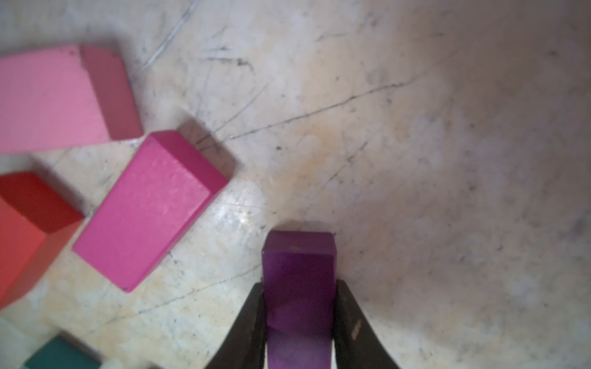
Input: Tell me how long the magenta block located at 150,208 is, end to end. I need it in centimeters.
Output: 6 cm
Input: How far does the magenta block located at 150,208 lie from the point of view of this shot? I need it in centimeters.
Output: 8 cm
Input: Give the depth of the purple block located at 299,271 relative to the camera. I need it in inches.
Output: 3 in
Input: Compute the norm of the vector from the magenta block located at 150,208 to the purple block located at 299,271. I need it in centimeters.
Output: 6 cm
